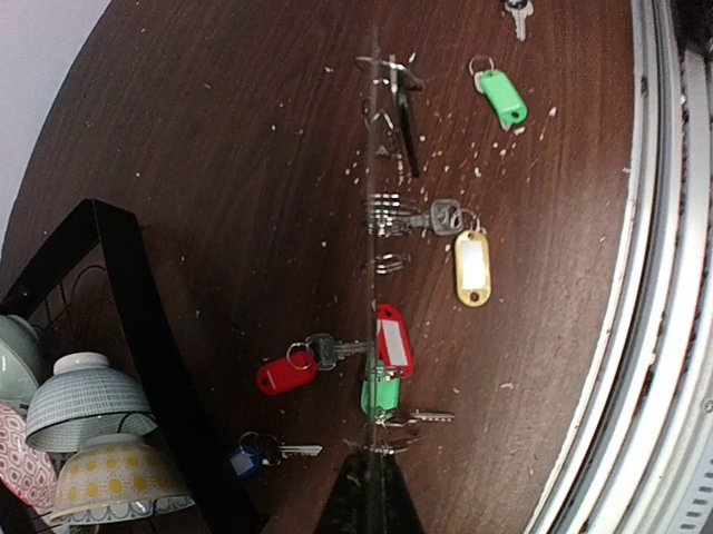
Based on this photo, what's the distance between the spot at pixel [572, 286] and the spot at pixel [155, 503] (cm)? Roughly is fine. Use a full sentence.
The distance from the spot at pixel [572, 286] to the spot at pixel [155, 503] is 36 cm.

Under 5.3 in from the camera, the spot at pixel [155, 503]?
no

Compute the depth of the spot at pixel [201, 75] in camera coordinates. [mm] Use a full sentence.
The spot at pixel [201, 75] lies at roughly 306 mm from the camera.

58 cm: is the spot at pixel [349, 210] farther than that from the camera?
no

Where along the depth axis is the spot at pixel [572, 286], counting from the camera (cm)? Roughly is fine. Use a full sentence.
The estimated depth of the spot at pixel [572, 286] from the camera is 22 cm.

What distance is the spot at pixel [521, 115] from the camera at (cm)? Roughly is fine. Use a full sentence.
The range from the camera to the spot at pixel [521, 115] is 24 cm.

